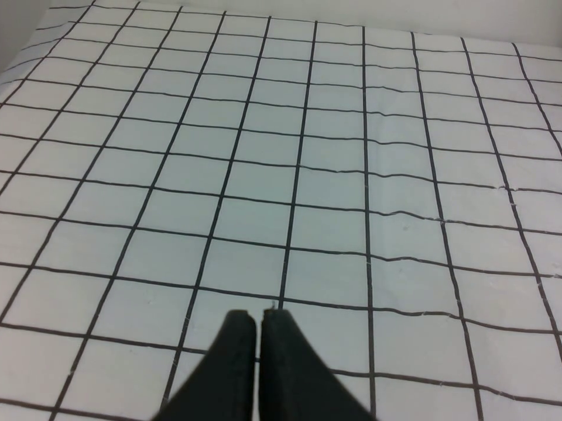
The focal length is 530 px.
How far away does the point seen at (x=281, y=145) sit from the point where this was shot? 38.9 cm.
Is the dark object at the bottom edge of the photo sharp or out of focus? It is out of focus and looks blurry.
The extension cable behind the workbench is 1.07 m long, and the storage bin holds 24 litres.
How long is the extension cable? 1.07 m
Looking from the camera, how much further away is the point at (x=259, y=198) than the point at (x=240, y=301)? 6.2 cm.
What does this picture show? A white surface covered with a grid of thin black lines, with a dark, blurry gripper at the bottom edge.
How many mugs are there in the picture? None
